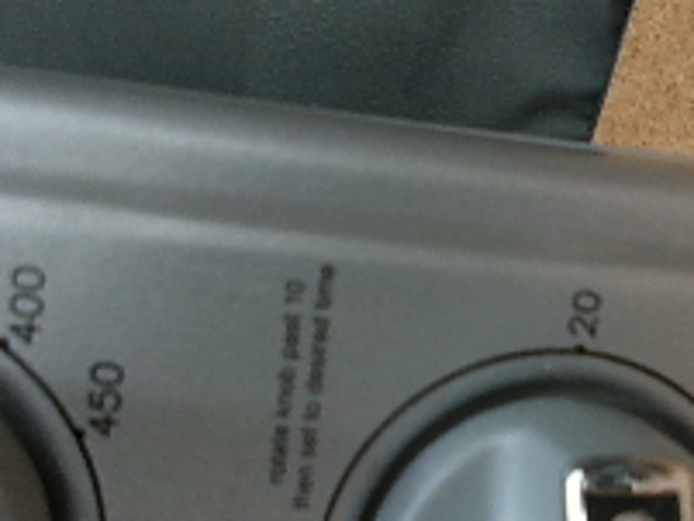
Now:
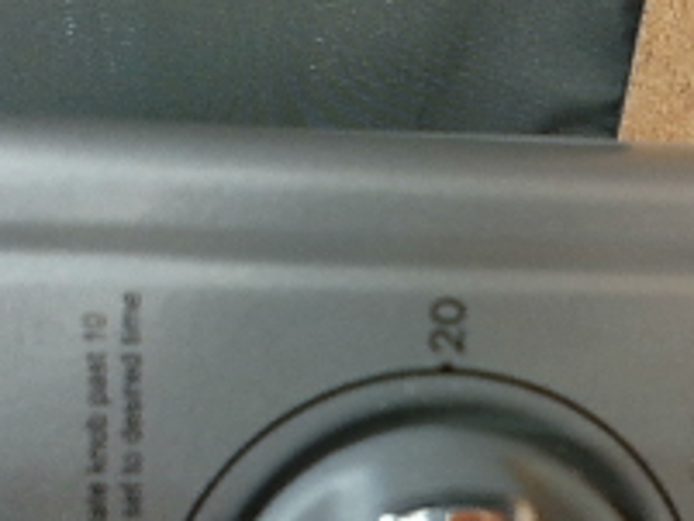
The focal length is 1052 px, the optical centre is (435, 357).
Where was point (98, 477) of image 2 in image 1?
[283, 421]
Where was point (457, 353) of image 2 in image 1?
[590, 338]
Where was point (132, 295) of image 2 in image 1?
[329, 267]
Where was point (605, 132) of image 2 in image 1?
[584, 120]
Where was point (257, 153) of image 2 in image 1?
[441, 153]
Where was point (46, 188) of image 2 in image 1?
[265, 169]
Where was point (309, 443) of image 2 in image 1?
[459, 404]
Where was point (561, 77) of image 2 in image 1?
[546, 62]
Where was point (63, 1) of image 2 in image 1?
out of view
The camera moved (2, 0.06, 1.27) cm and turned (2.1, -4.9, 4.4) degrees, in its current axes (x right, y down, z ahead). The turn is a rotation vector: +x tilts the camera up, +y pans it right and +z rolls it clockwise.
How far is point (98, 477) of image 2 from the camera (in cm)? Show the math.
Match in image 1: (283, 421)
Lens distortion: small
With the camera's turn undone = (283, 421) rotated by (-2.1, 4.9, -4.4) degrees = (380, 467)
Shift in x = 380 - 98 = 282 px
Pixels from centre = 380 - 435 = -55 px
Depth = (focal length × move right - pixels from centre × move ahead) / shift = (1052 × 2 - (-55) × 1.27) / 282 = (2104 - (-69.85)) / 282 = 2173.85 / 282 = 7.7 cm
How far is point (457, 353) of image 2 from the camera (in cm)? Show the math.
Match in image 1: (590, 338)
Lens distortion: small
With the camera's turn undone = (590, 338) rotated by (-2.1, 4.9, -4.4) degrees = (683, 361)
Shift in x = 683 - 457 = 226 px
Pixels from centre = 683 - 435 = 248 px
Depth = (focal length × move right - pixels from centre × move ahead) / shift = (1052 × 2 - 248 × 1.27) / 226 = (2104 - 314.96) / 226 = 1789.04 / 226 = 7.9 cm
